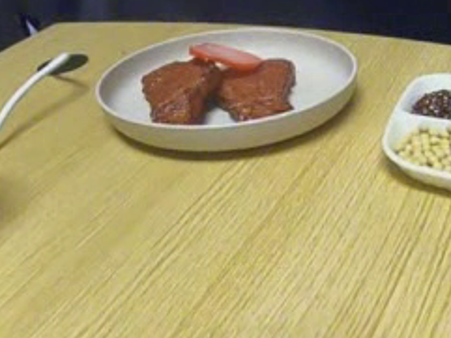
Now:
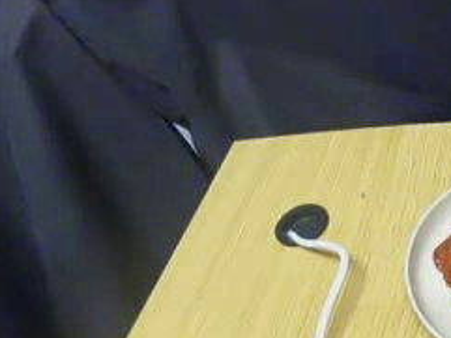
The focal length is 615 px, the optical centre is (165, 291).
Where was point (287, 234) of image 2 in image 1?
[46, 68]
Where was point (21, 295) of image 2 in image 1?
out of view
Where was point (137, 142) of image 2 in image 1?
out of view
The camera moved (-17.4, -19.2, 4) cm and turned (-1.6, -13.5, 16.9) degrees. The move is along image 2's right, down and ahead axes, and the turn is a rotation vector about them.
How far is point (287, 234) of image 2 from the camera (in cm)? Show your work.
In image 1: (46, 68)
Lens distortion: too large to triangulate
Depth: about 56.8 cm
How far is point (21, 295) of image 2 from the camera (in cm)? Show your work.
In image 1: out of view, so can't triangulate
Depth: about 91.9 cm
